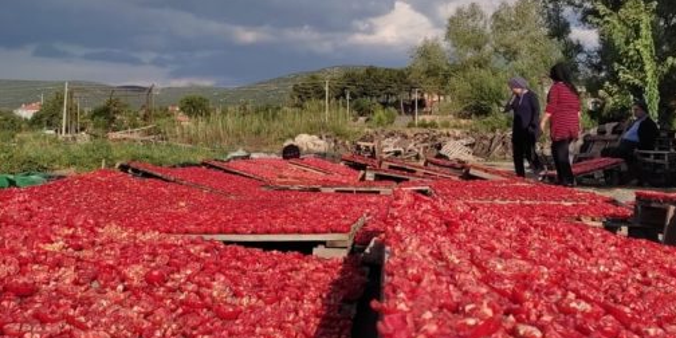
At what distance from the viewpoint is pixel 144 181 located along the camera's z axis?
1255 cm

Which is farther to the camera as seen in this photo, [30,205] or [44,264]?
[30,205]

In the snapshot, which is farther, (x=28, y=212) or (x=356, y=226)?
(x=356, y=226)

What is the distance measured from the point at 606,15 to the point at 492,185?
28357 mm

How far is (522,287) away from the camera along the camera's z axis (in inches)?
147

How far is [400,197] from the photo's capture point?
19.3 ft

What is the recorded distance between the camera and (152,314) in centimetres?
460

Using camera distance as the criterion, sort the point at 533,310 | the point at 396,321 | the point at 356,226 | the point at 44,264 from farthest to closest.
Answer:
the point at 356,226 > the point at 44,264 > the point at 533,310 > the point at 396,321

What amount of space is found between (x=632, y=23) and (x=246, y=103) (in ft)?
85.7

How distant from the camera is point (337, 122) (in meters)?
42.1

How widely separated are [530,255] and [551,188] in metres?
7.65

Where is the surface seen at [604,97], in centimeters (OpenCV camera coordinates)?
(1562, -421, 4038)

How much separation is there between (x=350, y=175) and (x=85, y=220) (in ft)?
35.0

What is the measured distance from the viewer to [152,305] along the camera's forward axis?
4725 millimetres

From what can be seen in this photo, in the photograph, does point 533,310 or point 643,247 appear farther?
point 643,247

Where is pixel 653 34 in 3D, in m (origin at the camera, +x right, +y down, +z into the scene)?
(17.06, -7.28, 37.21)

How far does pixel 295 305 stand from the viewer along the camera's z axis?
5024 mm

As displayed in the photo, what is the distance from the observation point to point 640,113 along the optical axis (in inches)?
798

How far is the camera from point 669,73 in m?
37.8

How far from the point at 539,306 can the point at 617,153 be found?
18272mm

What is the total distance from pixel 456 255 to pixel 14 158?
20.7 meters

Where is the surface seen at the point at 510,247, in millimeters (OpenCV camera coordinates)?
(1212, 552, 4834)

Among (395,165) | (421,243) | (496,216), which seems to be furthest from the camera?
(395,165)
